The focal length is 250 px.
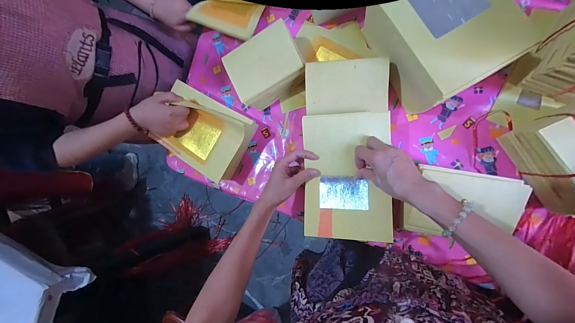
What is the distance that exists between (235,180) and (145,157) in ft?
4.16

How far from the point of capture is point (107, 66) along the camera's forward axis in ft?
1.87

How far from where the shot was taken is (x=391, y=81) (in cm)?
55.0

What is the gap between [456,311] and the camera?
28.2 cm

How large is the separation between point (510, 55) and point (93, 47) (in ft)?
2.54

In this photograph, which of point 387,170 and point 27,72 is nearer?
point 387,170

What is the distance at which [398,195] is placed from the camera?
376mm

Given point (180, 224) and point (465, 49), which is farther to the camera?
point (180, 224)

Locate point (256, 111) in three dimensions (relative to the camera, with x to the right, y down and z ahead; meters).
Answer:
(-0.079, -0.129, 0.641)

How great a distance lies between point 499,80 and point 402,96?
188mm

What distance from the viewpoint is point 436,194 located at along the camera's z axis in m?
0.35

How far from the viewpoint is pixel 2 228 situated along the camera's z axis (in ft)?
3.73

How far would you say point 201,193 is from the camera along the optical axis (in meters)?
1.52

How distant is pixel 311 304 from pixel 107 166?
1.55 m

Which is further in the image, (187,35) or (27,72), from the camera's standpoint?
(187,35)

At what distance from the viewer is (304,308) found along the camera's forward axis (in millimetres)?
409

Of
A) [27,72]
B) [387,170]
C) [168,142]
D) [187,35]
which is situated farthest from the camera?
[187,35]

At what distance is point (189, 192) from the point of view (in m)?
1.53

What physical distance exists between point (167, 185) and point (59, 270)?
0.78 m

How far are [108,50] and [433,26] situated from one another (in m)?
0.67

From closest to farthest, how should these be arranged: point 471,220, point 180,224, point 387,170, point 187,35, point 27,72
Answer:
point 471,220 → point 387,170 → point 27,72 → point 187,35 → point 180,224

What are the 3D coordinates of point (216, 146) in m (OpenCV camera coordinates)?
(-0.165, -0.035, 0.579)

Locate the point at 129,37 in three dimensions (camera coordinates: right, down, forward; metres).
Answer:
(-0.382, -0.301, 0.606)
